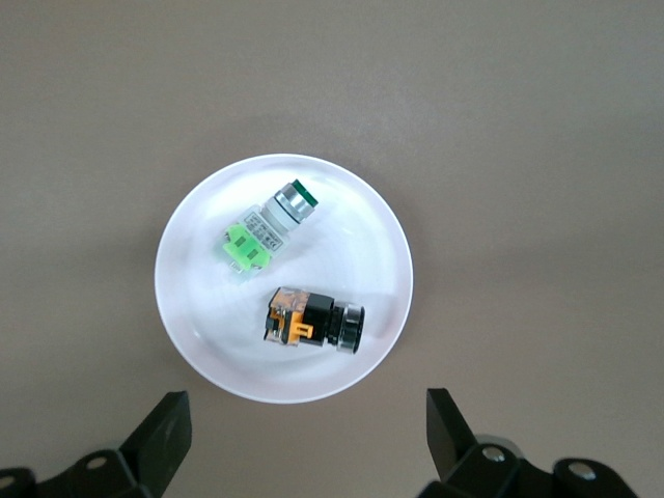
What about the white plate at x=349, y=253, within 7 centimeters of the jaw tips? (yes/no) No
